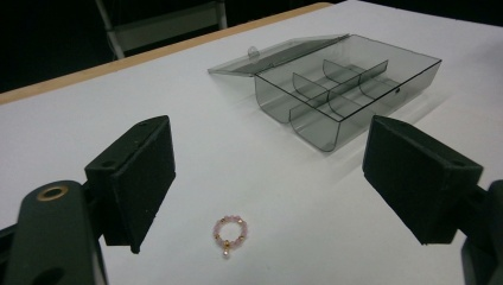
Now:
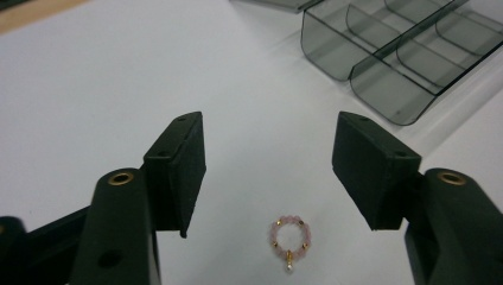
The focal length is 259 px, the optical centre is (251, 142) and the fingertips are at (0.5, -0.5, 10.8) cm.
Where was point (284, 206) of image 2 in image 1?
[228, 209]
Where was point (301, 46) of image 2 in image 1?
[257, 101]
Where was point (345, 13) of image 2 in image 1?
[292, 79]
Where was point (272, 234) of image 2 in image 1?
[215, 229]
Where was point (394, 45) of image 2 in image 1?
[324, 98]
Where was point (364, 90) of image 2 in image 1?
[302, 129]
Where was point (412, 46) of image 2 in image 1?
[342, 101]
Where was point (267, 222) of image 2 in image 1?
[213, 221]
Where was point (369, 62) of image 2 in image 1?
[304, 108]
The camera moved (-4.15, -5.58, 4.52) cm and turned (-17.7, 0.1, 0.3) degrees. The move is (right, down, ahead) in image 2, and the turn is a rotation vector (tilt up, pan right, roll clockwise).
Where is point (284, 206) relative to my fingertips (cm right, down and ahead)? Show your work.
Match in image 1: (228, 209)
Lens distortion: small
With the camera's turn undone = (228, 209) rotated by (17.7, -0.1, -0.3) degrees = (228, 128)
Shift in y = 128 − 206 = -78 px
Pixels from centre = 128 − 142 = -14 px
Depth = (focal length × move down − pixels from centre × move ahead) / shift = (259 × (-5.58) − (-14) × 4.52) / (-78) = (-1445.22 − (-63.28)) / (-78) = -1381.94 / (-78) = 17.7 cm
Right of the camera = (x − centre x) × depth / focal length = (284 − 251) × 17.7 / 259 = 2.3 cm
Down from the camera = (y − centre y) × depth / focal length = (206 − 142) × 17.7 / 259 = 4.4 cm
Offset = (right, down, depth) − fingertips = (2.3, 4.4, 17.7) − (0.5, -0.5, 10.8) = (1.8, 4.9, 6.9) cm
Would the fingertips close on that exact spot? no
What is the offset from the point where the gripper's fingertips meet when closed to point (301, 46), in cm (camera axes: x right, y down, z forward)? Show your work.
Match in image 1: (257, 101)
Lens distortion: small
With the camera's turn undone = (257, 101) rotated by (17.7, -0.1, -0.3) degrees = (257, 12)
Shift in x = 257 − 301 = -44 px
Pixels from centre = 257 − 251 = 6 px
Depth = (focal length × move right − pixels from centre × move ahead) / shift = (259 × (-4.15) − 6 × 4.52) / (-44) = (-1074.85 − 27.12) / (-44) = -1101.97 / (-44) = 25.0 cm
Right of the camera = (x − centre x) × depth / focal length = (301 − 251) × 25.0 / 259 = 4.8 cm
Down from the camera = (y − centre y) × depth / focal length = (46 − 142) × 25.0 / 259 = -9.3 cm
Offset = (right, down, depth) − fingertips = (4.8, -9.3, 25.0) − (0.5, -0.5, 10.8) = (4.3, -8.8, 14.2) cm
Would the fingertips close on that exact spot? no
